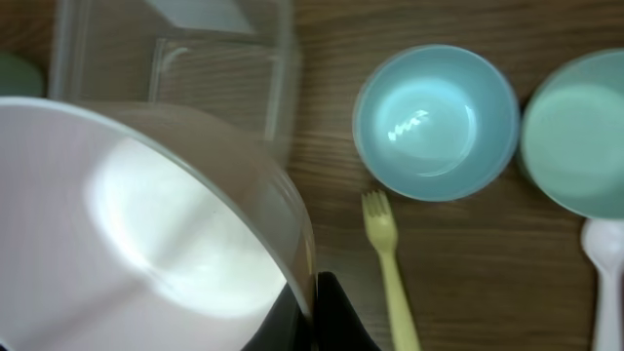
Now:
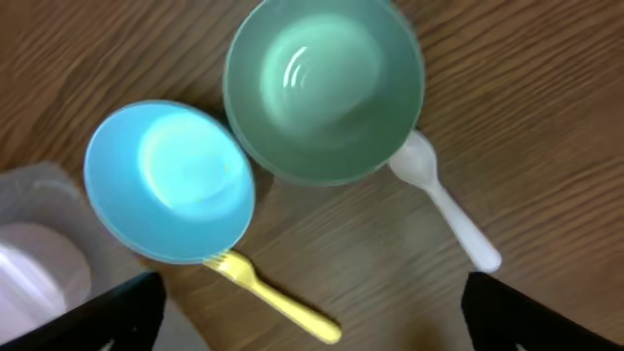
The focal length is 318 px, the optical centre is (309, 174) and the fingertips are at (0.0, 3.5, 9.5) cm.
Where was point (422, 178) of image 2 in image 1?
[604, 262]
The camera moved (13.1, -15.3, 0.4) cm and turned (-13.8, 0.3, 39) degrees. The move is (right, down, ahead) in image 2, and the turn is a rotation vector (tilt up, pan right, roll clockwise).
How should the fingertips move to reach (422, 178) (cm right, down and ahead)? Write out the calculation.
In image 1: (604, 262)
Lens distortion: small
With the camera's turn undone = (604, 262) rotated by (13.8, -0.3, -39) degrees = (576, -20)
Disparity in y = -20 − 178 = -198 px
Pixels from centre = -20 − 174 = -194 px
Depth = (focal length × move down − pixels from centre × move ahead) / disparity = (318 × (-15.3) − (-194) × 0.4) / (-198) = (-4865.4 − (-77.6)) / (-198) = -4787.8 / (-198) = 24.2 cm
Right of the camera = (x − centre x) × depth / focal length = (422 − 309) × 24.2 / 318 = 8.6 cm
Down from the camera = (y − centre y) × depth / focal length = (178 − 174) × 24.2 / 318 = 0.3 cm
Offset = (right, down, depth) − fingertips = (8.6, 0.3, 24.2) − (0.0, 3.5, 9.5) = (8.6, -3.2, 14.7) cm
Would closing now pinch that exact spot? no
